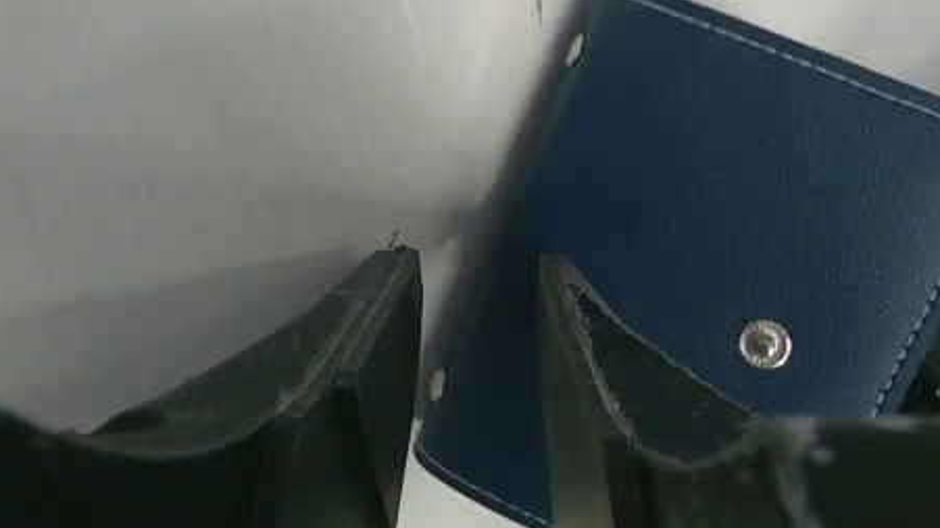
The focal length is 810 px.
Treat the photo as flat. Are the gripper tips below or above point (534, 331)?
Above.

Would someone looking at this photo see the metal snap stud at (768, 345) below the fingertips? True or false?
True.

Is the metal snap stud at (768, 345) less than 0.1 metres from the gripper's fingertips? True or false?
True.

